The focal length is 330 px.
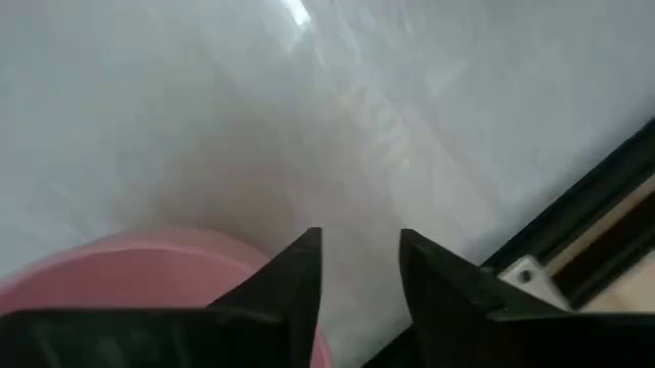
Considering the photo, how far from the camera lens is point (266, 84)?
0.20 metres

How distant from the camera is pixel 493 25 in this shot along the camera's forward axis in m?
0.22

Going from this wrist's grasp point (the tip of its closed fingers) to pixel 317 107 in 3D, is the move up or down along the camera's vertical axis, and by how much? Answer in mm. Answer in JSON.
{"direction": "up", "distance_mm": 67}

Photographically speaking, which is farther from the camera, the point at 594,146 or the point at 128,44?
the point at 594,146

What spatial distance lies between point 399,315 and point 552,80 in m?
0.21

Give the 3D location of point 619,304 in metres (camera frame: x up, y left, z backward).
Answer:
(-0.109, -0.265, -0.301)

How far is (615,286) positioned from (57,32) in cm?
44.3

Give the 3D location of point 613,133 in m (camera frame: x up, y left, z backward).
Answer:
(0.042, -0.226, -0.262)

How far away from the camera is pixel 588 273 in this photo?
0.27 m

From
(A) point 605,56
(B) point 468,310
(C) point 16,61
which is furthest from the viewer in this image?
(A) point 605,56

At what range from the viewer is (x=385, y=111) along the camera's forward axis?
217mm

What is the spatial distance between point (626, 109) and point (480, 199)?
5.42 inches

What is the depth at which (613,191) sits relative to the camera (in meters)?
0.26

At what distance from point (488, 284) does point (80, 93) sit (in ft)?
0.70

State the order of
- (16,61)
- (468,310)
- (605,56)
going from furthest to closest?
(605,56) → (16,61) → (468,310)

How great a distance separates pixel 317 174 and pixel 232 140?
5.8 centimetres

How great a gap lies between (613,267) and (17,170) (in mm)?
421

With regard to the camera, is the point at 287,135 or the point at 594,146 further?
the point at 594,146

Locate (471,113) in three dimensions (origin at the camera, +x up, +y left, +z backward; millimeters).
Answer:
(50, -98, -230)

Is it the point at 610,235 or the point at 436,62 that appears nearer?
the point at 436,62

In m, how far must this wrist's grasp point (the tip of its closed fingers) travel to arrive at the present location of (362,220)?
0.13

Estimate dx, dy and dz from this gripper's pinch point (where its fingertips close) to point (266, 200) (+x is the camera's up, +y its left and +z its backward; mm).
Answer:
(9, 52, -108)

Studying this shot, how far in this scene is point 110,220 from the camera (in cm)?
20.0

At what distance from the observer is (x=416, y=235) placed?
9.6 cm

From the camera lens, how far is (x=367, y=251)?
0.803ft

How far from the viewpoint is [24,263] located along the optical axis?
0.645ft

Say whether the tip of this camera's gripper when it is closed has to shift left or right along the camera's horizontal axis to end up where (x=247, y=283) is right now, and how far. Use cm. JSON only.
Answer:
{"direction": "left", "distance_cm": 2.8}
